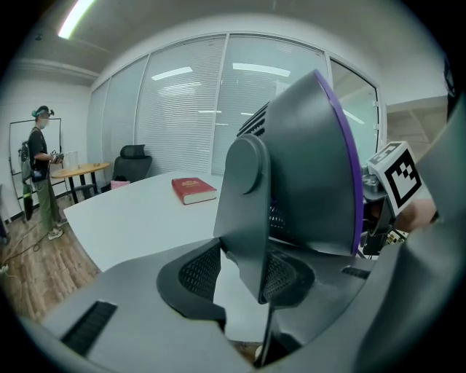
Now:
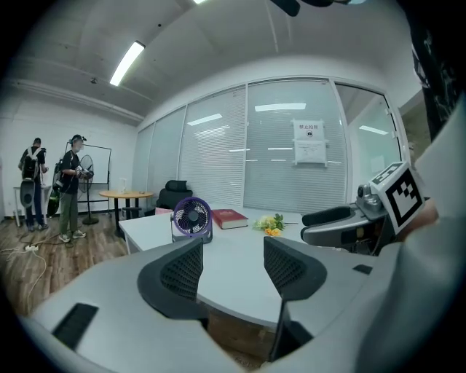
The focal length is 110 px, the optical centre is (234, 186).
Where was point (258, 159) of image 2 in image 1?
[229, 123]
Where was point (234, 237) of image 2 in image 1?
[199, 214]
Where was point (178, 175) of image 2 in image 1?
[134, 139]
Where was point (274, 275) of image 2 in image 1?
on the gripper
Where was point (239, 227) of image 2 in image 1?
[205, 201]
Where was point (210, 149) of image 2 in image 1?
[173, 107]
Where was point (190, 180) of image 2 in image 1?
[149, 144]
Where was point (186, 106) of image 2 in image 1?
[149, 56]
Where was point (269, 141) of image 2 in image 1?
[245, 102]
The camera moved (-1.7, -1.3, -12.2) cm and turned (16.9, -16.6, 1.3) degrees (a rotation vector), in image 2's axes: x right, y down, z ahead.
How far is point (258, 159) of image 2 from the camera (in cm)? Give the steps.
Same point in image 1: (229, 123)
Lens distortion: too large to triangulate
Estimated depth ≈ 117.6 cm
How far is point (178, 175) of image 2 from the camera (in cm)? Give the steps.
Same point in image 1: (134, 139)
Lens distortion: too large to triangulate
Estimated depth ≈ 164.1 cm
